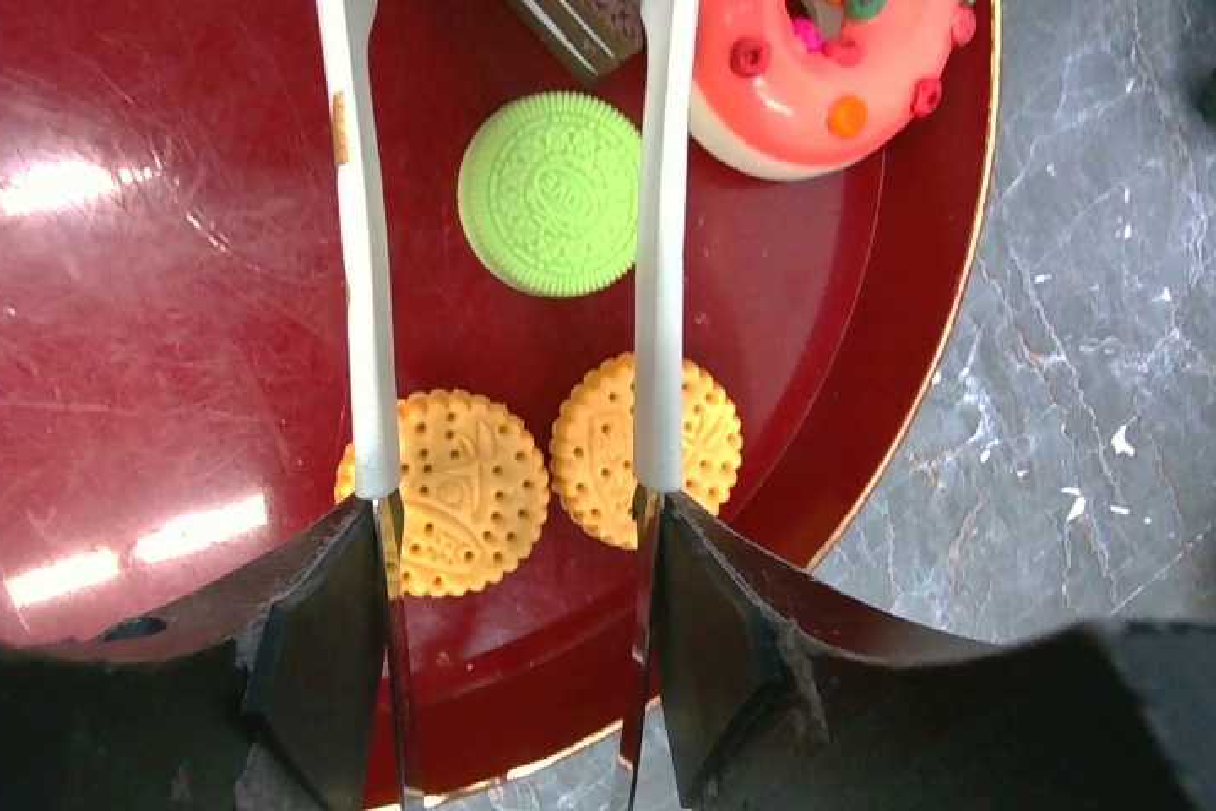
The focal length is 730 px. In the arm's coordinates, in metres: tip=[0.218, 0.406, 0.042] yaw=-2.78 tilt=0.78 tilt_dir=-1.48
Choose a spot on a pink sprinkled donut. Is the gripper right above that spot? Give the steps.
Pink sprinkled donut: pixel (828, 76)
Where the gripper would land: (501, 471)
Gap right in the image ≈ 0.065 m
Gap up in the image ≈ 0.084 m
Image right, in the arm's axes = (cos(yaw), sin(yaw)) = (cos(-2.78), sin(-2.78)) = (-0.935, -0.354)
Image up, in the arm's axes = (-sin(yaw), cos(yaw)) = (0.354, -0.935)
Move = gap right · image right + gap up · image up = 0.065 · (-0.935, -0.354) + 0.084 · (0.354, -0.935) = (-0.031, -0.102) m
Goal = tip + move = (0.218, 0.406) + (-0.031, -0.102) = (0.187, 0.304) m
Length of the move = √((-0.031)² + (-0.102)²) = 0.107 m
Lined up (within 0.02 m)? 0.107 ≥ 0.02, so no
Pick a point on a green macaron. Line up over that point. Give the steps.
Green macaron: pixel (556, 193)
Where the gripper would land: (501, 471)
Gap right in the image ≈ 0.014 m
Gap up in the image ≈ 0.061 m
Image right, in the arm's axes = (cos(yaw), sin(yaw)) = (cos(-2.78), sin(-2.78)) = (-0.935, -0.354)
Image up, in the arm's axes = (-sin(yaw), cos(yaw)) = (0.354, -0.935)
Move = gap right · image right + gap up · image up = 0.014 · (-0.935, -0.354) + 0.061 · (0.354, -0.935) = (0.009, -0.062) m
Goal = tip + move = (0.218, 0.406) + (0.009, -0.062) = (0.227, 0.344) m
Length of the move = √(0.009² + (-0.062)²) = 0.063 m
Lined up before moving (within 0.02 m)? 0.063 ≥ 0.02, so no
